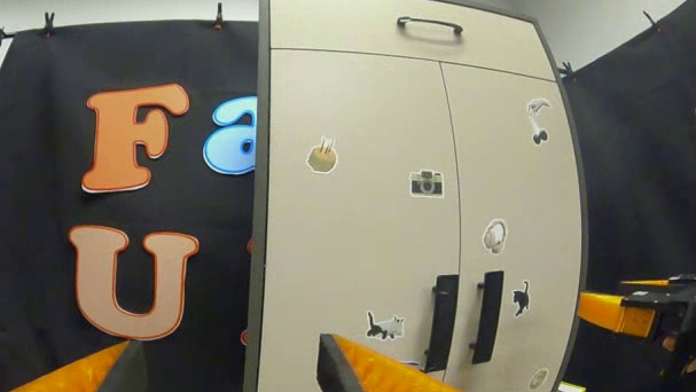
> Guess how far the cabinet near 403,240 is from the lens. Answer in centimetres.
47.4 cm
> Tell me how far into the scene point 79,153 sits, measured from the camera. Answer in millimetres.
746 mm
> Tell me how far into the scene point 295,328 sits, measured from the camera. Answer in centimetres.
42.6 cm
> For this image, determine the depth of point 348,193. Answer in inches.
18.3 in
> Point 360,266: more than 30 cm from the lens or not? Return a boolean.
true
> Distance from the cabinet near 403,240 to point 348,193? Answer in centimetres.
10.0 cm
